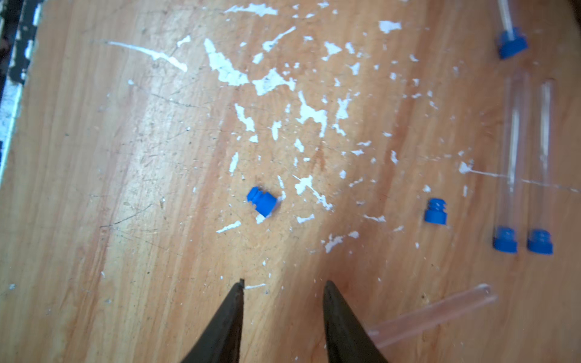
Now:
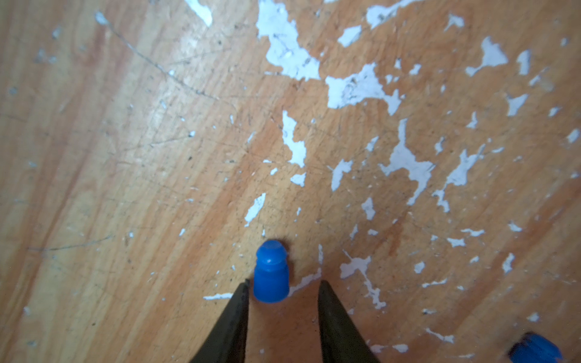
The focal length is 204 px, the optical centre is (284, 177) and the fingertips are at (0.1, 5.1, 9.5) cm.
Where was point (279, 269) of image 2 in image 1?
[262, 200]
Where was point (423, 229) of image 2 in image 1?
[335, 149]
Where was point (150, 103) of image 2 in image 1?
[162, 118]
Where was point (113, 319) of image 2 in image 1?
[160, 265]
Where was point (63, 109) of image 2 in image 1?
[115, 134]
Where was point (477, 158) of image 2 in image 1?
[348, 101]
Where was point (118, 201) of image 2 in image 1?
[152, 180]
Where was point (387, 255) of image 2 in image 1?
[320, 171]
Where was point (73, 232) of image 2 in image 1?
[128, 208]
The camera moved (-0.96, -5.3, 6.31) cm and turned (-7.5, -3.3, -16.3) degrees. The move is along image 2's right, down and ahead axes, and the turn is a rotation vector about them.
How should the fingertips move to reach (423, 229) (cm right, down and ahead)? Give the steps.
In image 1: (335, 149)
Lens distortion: small
Corrected for the turn = (335, 149) rotated by (7.5, 3.3, 16.3) degrees = (359, 139)
Disparity in y = 139 - 229 = -90 px
Pixels from centre = 139 - 177 = -38 px
Depth = (focal length * move down - pixels from centre * move ahead) / disparity = (204 * (-5.3) - (-38) * 6.31) / (-90) = (-1081.2 - (-239.78)) / (-90) = -841.42 / (-90) = 9.3 cm
Right of the camera = (x - centre x) * depth / focal length = (423 - 284) * 9.3 / 204 = 6.3 cm
Down from the camera = (y - centre y) * depth / focal length = (229 - 177) * 9.3 / 204 = 2.4 cm
From the fingertips = (right, down, depth) - fingertips = (6.3, 2.4, 9.3) - (0.1, 5.1, 9.5) = (6.2, -2.7, -0.2) cm
Between the fingers? no
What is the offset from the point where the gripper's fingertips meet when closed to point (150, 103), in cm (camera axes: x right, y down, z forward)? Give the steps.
In image 1: (162, 118)
Lens distortion: small
Corrected for the turn = (162, 118) rotated by (7.5, 3.3, 16.3) degrees = (196, 59)
Disparity in x = 196 - 150 = 46 px
Pixels from centre = 196 - 284 = -88 px
Depth = (focal length * move right - pixels from centre * move ahead) / disparity = (204 * (-0.96) - (-88) * 6.31) / 46 = (-195.84 - (-555.28)) / 46 = 359.44 / 46 = 7.8 cm
Right of the camera ~ -5.1 cm
Down from the camera ~ -2.6 cm
From the fingertips = (right, down, depth) - fingertips = (-5.1, -2.6, 7.8) - (0.1, 5.1, 9.5) = (-5.2, -7.7, -1.7) cm
Between the fingers? no
